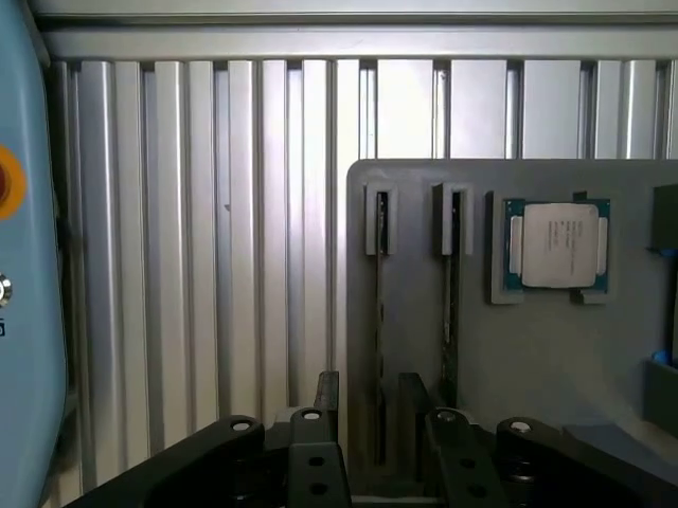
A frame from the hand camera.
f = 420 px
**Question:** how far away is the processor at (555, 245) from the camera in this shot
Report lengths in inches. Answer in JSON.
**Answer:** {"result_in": 8.2}

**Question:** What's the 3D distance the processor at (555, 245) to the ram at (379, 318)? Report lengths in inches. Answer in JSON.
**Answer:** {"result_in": 3.8}

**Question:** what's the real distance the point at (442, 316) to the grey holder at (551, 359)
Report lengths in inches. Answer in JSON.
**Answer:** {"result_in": 2.5}

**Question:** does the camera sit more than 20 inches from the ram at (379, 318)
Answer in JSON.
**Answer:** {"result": false}

